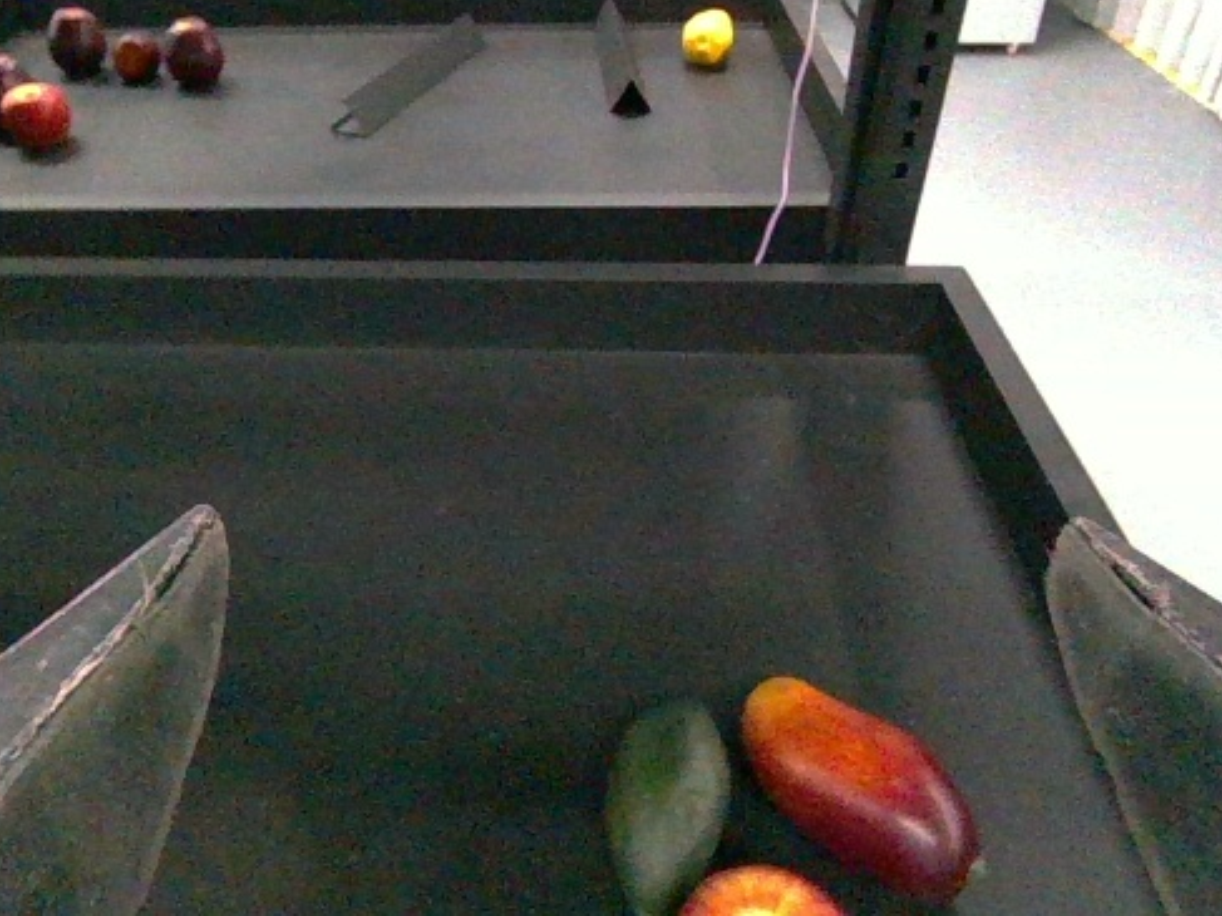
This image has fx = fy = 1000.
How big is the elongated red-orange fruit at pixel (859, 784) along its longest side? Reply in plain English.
Estimated 11.6 cm.
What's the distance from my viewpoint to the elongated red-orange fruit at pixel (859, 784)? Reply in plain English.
Maybe 46.1 cm.
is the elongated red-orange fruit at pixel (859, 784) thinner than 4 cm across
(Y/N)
N
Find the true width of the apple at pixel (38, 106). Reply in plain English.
Somewhere near 7.8 cm.
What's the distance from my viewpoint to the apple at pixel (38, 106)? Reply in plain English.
Roughly 116.9 cm from the viewpoint.
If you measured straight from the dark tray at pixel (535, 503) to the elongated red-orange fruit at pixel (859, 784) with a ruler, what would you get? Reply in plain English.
approx 29.0 cm
